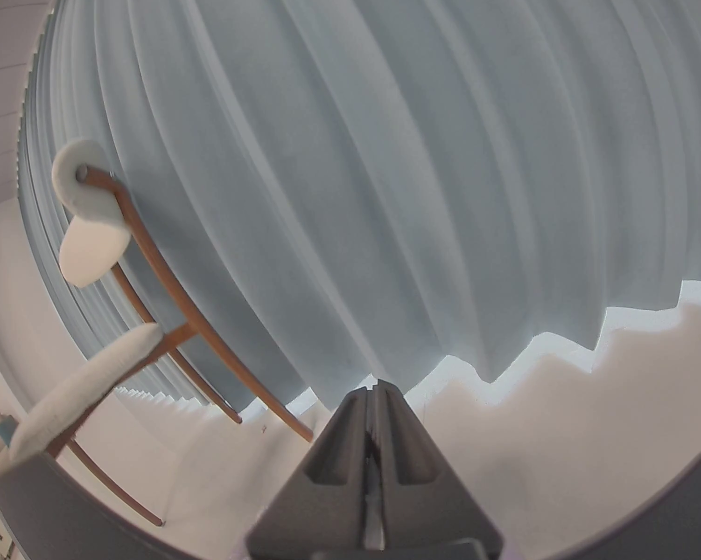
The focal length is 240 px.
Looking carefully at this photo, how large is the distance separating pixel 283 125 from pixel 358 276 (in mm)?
280

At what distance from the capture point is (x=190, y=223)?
1.675 feet

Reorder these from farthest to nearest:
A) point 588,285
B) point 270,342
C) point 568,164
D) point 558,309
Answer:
point 270,342
point 558,309
point 588,285
point 568,164

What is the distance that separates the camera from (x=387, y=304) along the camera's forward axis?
0.452 meters

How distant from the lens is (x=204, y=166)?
407 millimetres

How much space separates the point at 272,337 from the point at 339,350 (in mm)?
160

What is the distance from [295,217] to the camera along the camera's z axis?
0.371 meters

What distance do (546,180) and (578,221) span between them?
0.081 meters

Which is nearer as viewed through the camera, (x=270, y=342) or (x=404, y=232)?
(x=404, y=232)

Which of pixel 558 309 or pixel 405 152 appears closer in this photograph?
pixel 405 152

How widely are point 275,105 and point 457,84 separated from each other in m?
0.278

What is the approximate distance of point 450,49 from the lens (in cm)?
23.8

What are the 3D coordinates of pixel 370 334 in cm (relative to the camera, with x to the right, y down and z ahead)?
(3.7, 10.3, 45.2)

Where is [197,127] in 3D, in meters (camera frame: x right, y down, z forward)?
(-0.311, -0.295, 0.385)

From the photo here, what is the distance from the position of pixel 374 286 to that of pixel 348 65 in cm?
36.5

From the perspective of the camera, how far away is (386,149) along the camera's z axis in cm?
33.9

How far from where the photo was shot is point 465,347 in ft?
1.451

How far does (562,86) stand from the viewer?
183mm

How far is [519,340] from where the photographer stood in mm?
416

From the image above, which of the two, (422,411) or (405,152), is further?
(422,411)

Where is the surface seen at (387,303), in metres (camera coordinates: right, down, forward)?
(0.068, 0.045, 0.451)

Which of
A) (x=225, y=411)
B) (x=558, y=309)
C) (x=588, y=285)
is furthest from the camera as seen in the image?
(x=225, y=411)

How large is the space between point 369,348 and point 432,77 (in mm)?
472
